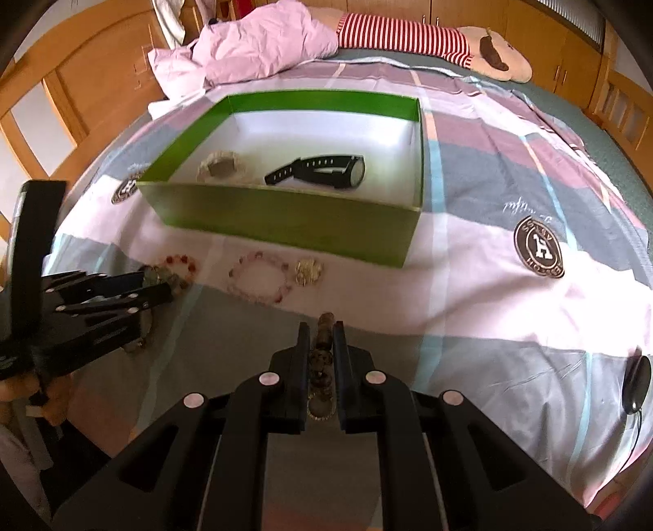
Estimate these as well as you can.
so where's the black watch relative to the camera? x, y, z please, in centimetres, axes x right, y down, z forward.
(-0.1, -9.9, 25.4)
position of the gold charm wrt camera, x right, y down, z forward, units centimetres?
(-1.2, 0.5, 20.6)
